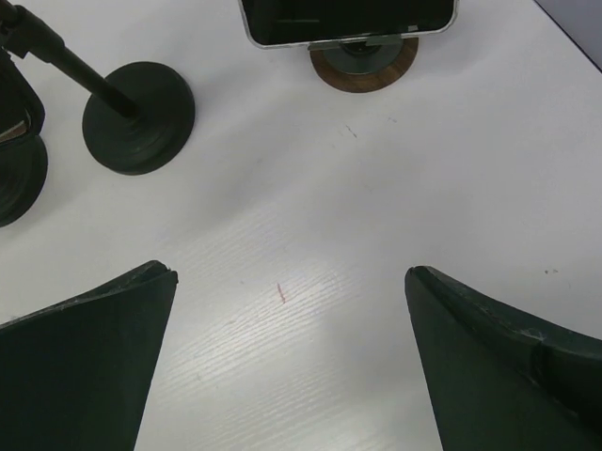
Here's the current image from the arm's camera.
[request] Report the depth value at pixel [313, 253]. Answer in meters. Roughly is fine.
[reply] Depth: 0.33 m.
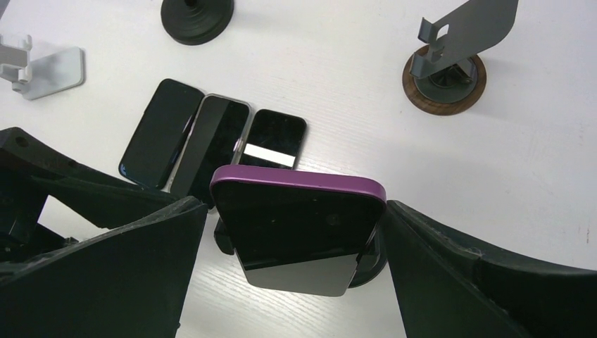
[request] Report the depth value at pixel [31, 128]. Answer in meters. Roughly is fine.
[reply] Depth: 0.47 m.
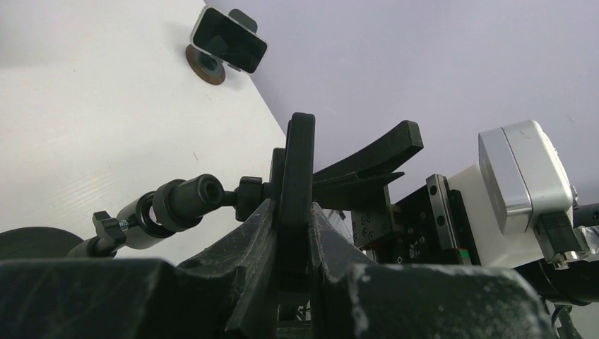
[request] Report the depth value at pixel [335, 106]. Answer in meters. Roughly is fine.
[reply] Depth: 0.74 m.
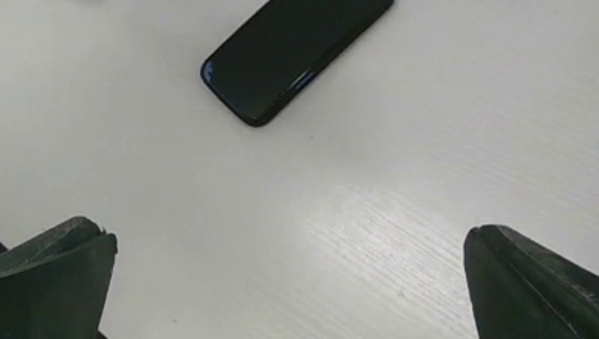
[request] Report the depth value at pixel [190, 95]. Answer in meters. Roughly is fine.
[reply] Depth: 0.51 m.
